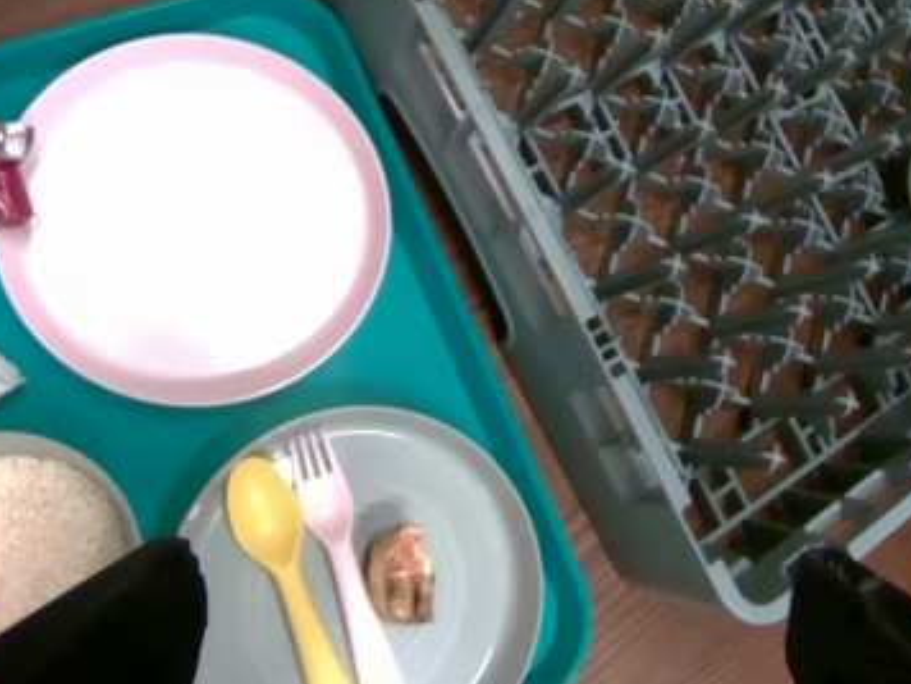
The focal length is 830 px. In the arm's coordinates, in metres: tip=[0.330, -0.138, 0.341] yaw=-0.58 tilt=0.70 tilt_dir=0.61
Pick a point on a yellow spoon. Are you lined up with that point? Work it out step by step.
Yellow spoon: pixel (293, 593)
Going straight down, the gripper lands at: (287, 470)
Offset right in the image ≈ 0.005 m
Offset up in the image ≈ -0.057 m
Image right, in the arm's axes = (cos(yaw), sin(yaw)) = (cos(-0.58), sin(-0.58)) = (0.836, -0.548)
Image up, in the arm's axes = (-sin(yaw), cos(yaw)) = (0.548, 0.836)
Move = offset right * image right + offset up * image up = 0.005 * (0.836, -0.548) + (-0.057) * (0.548, 0.836) = (-0.027, -0.050) m
Goal = tip + move = (0.330, -0.138) + (-0.027, -0.050) = (0.303, -0.188) m
Length of the move = sqrt((-0.027)^2 + (-0.050)^2) = 0.057 m
Lined up (within 0.02 m)? 0.057 >= 0.02, so no
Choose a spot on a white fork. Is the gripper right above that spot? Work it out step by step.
White fork: pixel (339, 567)
Going straight down, the gripper lands at: (287, 470)
Offset right in the image ≈ 0.027 m
Offset up in the image ≈ -0.047 m
Image right, in the arm's axes = (cos(yaw), sin(yaw)) = (cos(-0.58), sin(-0.58)) = (0.836, -0.548)
Image up, in the arm's axes = (-sin(yaw), cos(yaw)) = (0.548, 0.836)
Move = offset right * image right + offset up * image up = 0.027 * (0.836, -0.548) + (-0.047) * (0.548, 0.836) = (-0.003, -0.054) m
Goal = tip + move = (0.330, -0.138) + (-0.003, -0.054) = (0.327, -0.192) m
Length of the move = sqrt((-0.003)^2 + (-0.054)^2) = 0.054 m
Lined up (within 0.02 m)? 0.054 >= 0.02, so no
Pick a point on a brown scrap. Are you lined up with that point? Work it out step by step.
Brown scrap: pixel (408, 572)
Going straight down, the gripper lands at: (287, 470)
Offset right in the image ≈ 0.061 m
Offset up in the image ≈ -0.049 m
Image right, in the arm's axes = (cos(yaw), sin(yaw)) = (cos(-0.58), sin(-0.58)) = (0.836, -0.548)
Image up, in the arm's axes = (-sin(yaw), cos(yaw)) = (0.548, 0.836)
Move = offset right * image right + offset up * image up = 0.061 * (0.836, -0.548) + (-0.049) * (0.548, 0.836) = (0.024, -0.074) m
Goal = tip + move = (0.330, -0.138) + (0.024, -0.074) = (0.354, -0.212) m
Length of the move = sqrt(0.024^2 + (-0.074)^2) = 0.078 m
Lined up (within 0.02 m)? 0.078 >= 0.02, so no
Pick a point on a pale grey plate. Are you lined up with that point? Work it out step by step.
Pale grey plate: pixel (497, 516)
Going straight down, the gripper lands at: (287, 470)
Offset right in the image ≈ 0.110 m
Offset up in the image ≈ -0.024 m
Image right, in the arm's axes = (cos(yaw), sin(yaw)) = (cos(-0.58), sin(-0.58)) = (0.836, -0.548)
Image up, in the arm's axes = (-sin(yaw), cos(yaw)) = (0.548, 0.836)
Move = offset right * image right + offset up * image up = 0.110 * (0.836, -0.548) + (-0.024) * (0.548, 0.836) = (0.079, -0.080) m
Goal = tip + move = (0.330, -0.138) + (0.079, -0.080) = (0.409, -0.218) m
Length of the move = sqrt(0.079^2 + (-0.080)^2) = 0.112 m
Lined up (within 0.02 m)? 0.112 >= 0.02, so no
